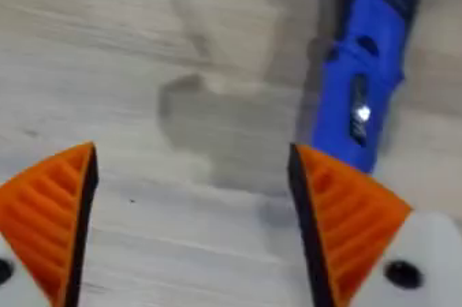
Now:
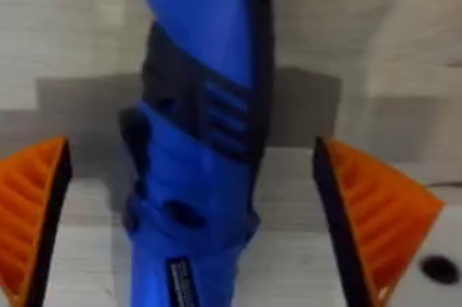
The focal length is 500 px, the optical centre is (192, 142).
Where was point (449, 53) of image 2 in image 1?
out of view
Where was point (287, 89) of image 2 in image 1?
[424, 3]
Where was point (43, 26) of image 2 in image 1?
out of view
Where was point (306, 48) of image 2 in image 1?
out of view
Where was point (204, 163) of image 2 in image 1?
[384, 12]
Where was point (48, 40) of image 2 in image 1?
out of view
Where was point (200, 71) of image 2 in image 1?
out of view
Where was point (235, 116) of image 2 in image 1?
out of view
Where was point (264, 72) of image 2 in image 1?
out of view
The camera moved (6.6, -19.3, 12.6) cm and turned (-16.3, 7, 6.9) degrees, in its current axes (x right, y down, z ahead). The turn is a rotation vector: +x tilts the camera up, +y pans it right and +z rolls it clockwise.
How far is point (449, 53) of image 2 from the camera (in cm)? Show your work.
Same point in image 1: out of view, so can't triangulate
Depth ≈ 20.2 cm
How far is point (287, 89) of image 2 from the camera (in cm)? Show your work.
Same point in image 1: (424, 3)
Lens distortion: small
Corrected for the turn = (424, 3) rotated by (16.3, -7, -6.9) degrees = (351, -184)
Disparity in y = -184 − 89 = -273 px
Pixels from centre = -184 − 142 = -326 px
Depth = (focal length × move down − pixels from centre × move ahead) ÷ disparity = (500 × (-19.3) − (-326) × 12.6) ÷ (-273) = (-9650 − (-4107.6)) ÷ (-273) = -5542.4 ÷ (-273) = 20.3 cm
